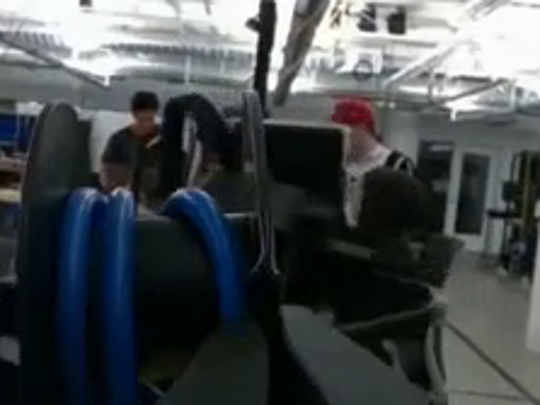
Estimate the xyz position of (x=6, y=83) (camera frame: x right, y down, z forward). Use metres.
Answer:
(-2.063, -0.924, 5.956)

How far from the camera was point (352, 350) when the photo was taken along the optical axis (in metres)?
0.090

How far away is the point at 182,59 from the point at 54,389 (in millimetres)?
5908

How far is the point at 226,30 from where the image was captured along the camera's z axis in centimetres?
584.4

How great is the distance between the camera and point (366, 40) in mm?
5829

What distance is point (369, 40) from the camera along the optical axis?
5.828 m

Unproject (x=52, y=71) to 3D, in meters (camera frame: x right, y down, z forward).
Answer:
(-1.696, -1.011, 5.954)

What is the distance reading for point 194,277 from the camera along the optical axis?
12.1cm

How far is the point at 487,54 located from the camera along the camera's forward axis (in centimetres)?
581.9

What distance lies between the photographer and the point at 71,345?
114 millimetres

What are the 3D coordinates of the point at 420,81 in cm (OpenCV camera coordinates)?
(108.2, -88.6, 587.4)

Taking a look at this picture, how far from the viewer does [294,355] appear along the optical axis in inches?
3.48

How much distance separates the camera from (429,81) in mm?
5870

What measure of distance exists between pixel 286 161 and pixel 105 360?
232 millimetres
